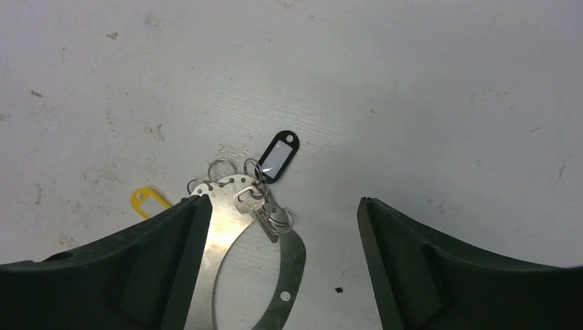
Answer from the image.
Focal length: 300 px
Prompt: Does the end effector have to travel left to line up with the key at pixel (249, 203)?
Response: Yes.

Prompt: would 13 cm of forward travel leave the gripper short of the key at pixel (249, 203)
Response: No.

